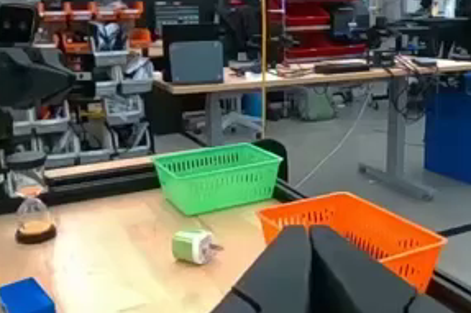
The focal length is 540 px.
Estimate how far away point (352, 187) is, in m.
2.883
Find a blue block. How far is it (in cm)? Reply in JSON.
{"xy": [27, 305], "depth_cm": 45.0}
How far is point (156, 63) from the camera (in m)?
2.316
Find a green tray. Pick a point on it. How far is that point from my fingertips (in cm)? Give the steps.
Where the fingertips would meet: at (312, 250), depth ≈ 10.9 cm
Green tray: at (215, 177), depth ≈ 67.8 cm
Ahead = object depth − fingertip depth = 67.8 − 10.9 = 56.9 cm
Right of the fingertips ≈ -6.6 cm
Down from the fingertips ≈ 0.5 cm
Straight-line distance = √(ahead² + right² + down²) = √(56.9² + (-6.6)² + 0.5²) = 57.3 cm
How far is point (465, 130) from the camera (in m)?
2.850
